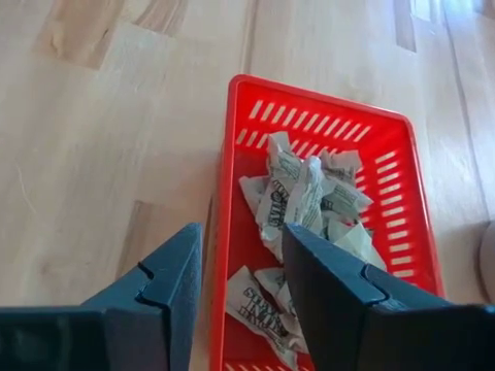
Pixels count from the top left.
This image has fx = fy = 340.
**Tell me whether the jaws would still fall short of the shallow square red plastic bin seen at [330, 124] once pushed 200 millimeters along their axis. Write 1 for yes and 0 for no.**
0

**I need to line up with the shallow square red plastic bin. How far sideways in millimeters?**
right by 56

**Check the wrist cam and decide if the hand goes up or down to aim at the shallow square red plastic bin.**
up

